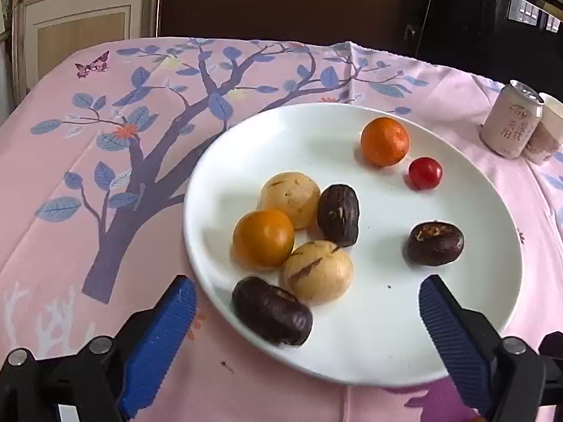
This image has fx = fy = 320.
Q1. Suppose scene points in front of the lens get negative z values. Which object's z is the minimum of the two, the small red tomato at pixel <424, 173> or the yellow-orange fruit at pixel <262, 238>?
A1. The small red tomato

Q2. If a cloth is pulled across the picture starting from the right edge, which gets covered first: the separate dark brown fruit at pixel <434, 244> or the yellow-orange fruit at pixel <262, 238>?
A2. The separate dark brown fruit

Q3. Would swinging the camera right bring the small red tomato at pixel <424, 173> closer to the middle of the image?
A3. Yes

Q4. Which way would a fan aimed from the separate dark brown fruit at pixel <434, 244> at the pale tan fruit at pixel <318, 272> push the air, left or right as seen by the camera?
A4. Left

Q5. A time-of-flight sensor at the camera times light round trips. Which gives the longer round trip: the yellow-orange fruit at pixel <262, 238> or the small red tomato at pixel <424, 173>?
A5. The small red tomato

